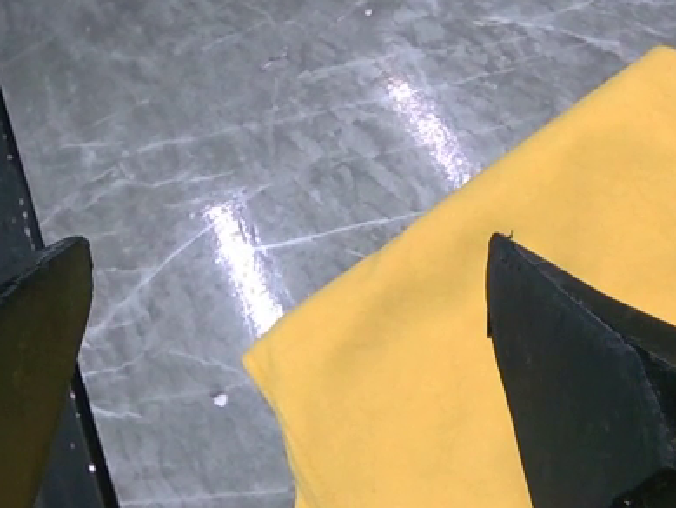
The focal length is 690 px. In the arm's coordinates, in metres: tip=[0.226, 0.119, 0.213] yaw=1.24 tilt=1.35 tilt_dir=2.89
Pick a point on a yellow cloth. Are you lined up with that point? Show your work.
Yellow cloth: pixel (661, 192)
Spot straight below the gripper: (428, 384)
Gap right in the picture: about 0.108 m
Gap up in the picture: about 0.073 m
Picture right, in the arm's axes = (cos(yaw), sin(yaw)) = (cos(1.24), sin(1.24)) = (0.325, 0.946)
Picture up, in the arm's axes = (-sin(yaw), cos(yaw)) = (-0.946, 0.325)
Move = gap right * picture right + gap up * picture up = 0.108 * (0.325, 0.946) + 0.073 * (-0.946, 0.325) = (-0.034, 0.126) m
Goal = tip + move = (0.226, 0.119) + (-0.034, 0.126) = (0.192, 0.245) m
Distance to move = sqrt((-0.034)^2 + 0.126^2) = 0.131 m
Lined up (within 0.02 m)? 0.131 >= 0.02, so no
